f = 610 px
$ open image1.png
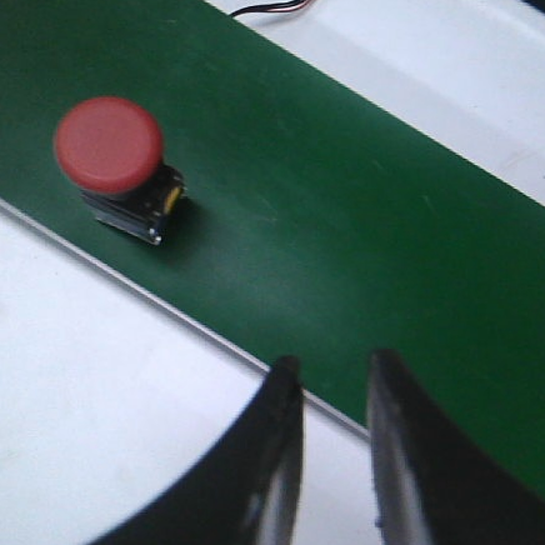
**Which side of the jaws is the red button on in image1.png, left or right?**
left

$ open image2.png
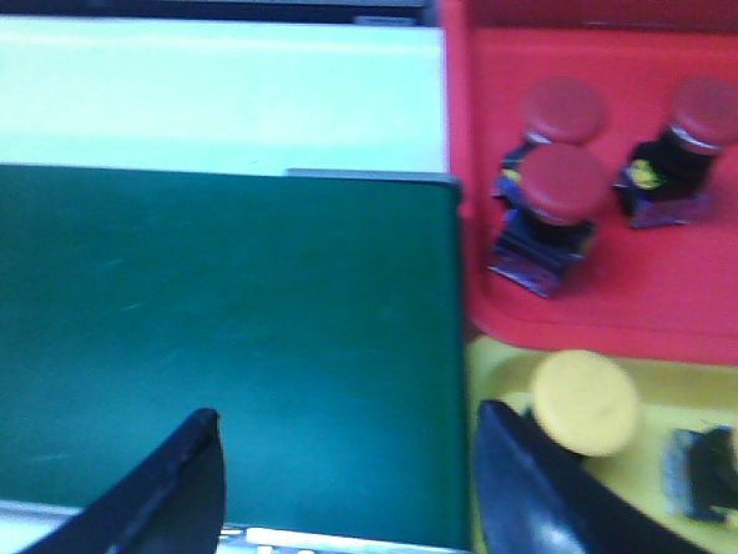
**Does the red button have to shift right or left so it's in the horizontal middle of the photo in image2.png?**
left

